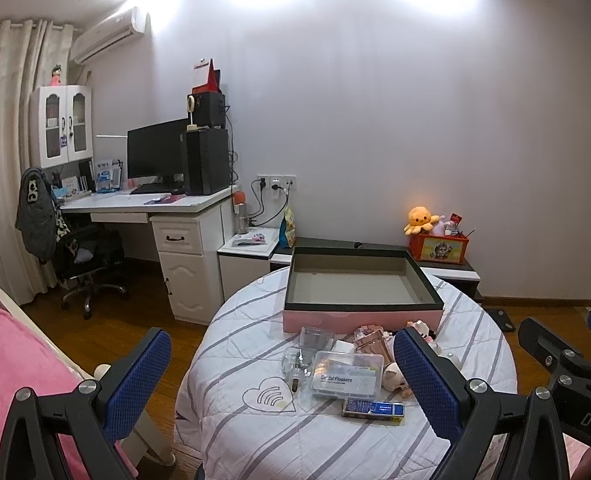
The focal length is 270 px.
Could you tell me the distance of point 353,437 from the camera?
0.795 feet

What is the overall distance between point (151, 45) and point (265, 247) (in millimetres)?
1782

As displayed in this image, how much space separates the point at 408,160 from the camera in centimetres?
143.3

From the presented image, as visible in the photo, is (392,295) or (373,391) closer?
(373,391)

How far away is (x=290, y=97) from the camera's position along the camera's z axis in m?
1.431

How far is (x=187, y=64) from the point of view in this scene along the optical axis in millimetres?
1442

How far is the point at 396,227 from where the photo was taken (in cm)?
158.0

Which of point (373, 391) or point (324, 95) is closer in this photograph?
point (373, 391)

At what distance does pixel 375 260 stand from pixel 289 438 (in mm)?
462

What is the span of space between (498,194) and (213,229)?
5.814ft

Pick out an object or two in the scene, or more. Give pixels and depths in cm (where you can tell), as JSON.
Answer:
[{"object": "office chair", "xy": [86, 253], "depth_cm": 137.7}, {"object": "clear dental flosser case", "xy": [348, 377]}, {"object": "blue flat box", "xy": [373, 409], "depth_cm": 26.9}, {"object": "striped quilt", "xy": [287, 453], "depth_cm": 22.5}]

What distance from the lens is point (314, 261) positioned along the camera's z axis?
631 millimetres

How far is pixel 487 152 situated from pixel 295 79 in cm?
126.6

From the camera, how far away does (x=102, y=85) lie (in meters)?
1.573

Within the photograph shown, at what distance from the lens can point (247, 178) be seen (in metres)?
1.651

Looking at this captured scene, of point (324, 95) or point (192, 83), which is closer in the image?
point (192, 83)

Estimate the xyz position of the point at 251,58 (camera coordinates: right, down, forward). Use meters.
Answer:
(-0.251, -1.129, 1.377)

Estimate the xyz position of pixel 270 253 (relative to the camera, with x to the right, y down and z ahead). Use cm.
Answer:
(-13.2, 6.8, 140.5)
